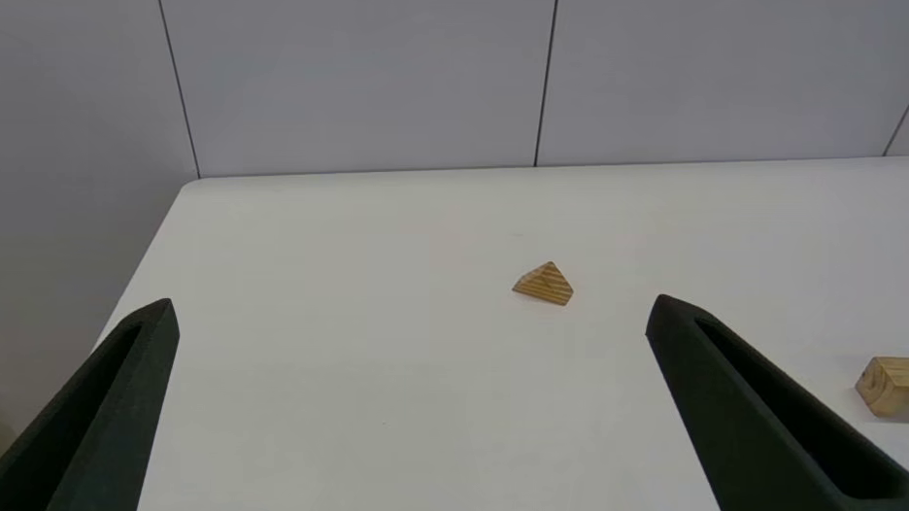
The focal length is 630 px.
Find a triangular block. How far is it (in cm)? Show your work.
Pixel: (546, 285)
Edges: (524, 274), (571, 288)
Size in the image = √((571 - 524)² + (288 - 274)²) = 49 px
Real size ≈ 4.2 cm
Depth = focal length · real size / size in the image = 630 · 4.2 / 49 = 54.0 cm
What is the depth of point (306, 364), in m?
0.48
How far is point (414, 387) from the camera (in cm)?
45.8
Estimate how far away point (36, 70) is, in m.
0.65
